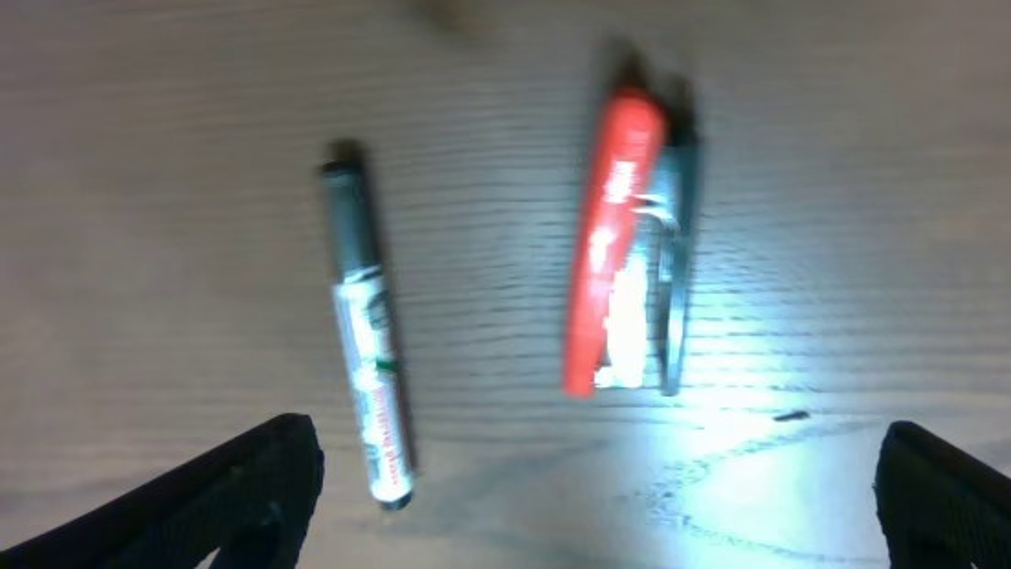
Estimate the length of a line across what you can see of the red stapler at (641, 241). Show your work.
True size ≈ 3.6 cm
Endpoints: (578, 236), (692, 246)
Size in the image = √((692 − 578)² + (246 − 236)²) = 114 px
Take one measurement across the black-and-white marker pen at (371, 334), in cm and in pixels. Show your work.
True size ≈ 1.6 cm
Endpoints: (341, 340), (390, 331)
Size in the image = √((390 − 341)² + (340 − 331)²) = 50 px
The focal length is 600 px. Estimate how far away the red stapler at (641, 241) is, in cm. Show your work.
Distance from the camera = focal length × true size / size in the image = 600 × 3.6 / 114 = 18.9 cm
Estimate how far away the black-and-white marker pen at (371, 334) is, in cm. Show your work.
Distance from the camera = focal length × true size / size in the image = 600 × 1.6 / 50 = 19.2 cm
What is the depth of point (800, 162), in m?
0.191
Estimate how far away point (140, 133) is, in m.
0.193
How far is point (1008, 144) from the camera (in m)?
0.187
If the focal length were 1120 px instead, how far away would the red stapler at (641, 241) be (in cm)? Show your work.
Distance from the camera = focal length × true size / size in the image = 1120 × 3.6 / 114 = 35.4 cm
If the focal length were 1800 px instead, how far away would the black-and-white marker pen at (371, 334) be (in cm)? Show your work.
Distance from the camera = focal length × true size / size in the image = 1800 × 1.6 / 50 = 57.6 cm
